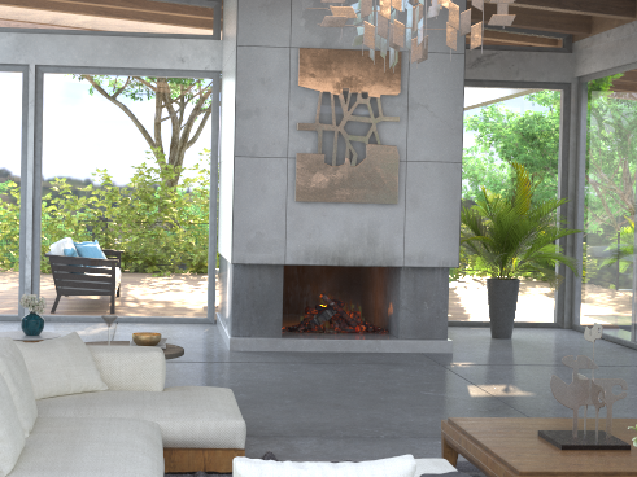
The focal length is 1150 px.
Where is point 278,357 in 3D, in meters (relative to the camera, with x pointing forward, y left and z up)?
(9.81, 0.35, -1.01)

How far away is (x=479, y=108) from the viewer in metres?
12.6

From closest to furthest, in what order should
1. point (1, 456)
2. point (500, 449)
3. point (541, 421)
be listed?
point (1, 456) → point (500, 449) → point (541, 421)

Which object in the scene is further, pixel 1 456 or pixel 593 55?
pixel 593 55

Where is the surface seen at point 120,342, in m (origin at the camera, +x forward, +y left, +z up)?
(7.09, 1.23, -0.65)

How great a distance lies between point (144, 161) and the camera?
39.6 ft

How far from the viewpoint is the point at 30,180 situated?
1184cm

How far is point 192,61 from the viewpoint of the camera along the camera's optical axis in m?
12.0

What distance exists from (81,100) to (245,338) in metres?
3.48

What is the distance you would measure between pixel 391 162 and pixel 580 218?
10.5ft

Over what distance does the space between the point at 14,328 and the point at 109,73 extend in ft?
9.28

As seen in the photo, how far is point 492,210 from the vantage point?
38.1 feet

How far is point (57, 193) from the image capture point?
11.9 m

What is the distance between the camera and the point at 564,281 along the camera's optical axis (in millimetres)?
12727

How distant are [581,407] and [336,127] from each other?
3.51m

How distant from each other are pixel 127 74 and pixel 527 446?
808 cm

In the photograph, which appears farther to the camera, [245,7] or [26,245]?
[26,245]

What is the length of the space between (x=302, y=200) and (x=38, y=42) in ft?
12.0

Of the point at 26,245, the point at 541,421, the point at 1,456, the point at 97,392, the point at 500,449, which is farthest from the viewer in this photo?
the point at 26,245

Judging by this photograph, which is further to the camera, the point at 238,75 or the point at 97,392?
the point at 238,75

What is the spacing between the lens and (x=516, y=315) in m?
12.7

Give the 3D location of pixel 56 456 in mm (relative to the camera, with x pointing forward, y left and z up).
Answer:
(4529, 1040, -867)

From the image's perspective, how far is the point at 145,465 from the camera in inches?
178
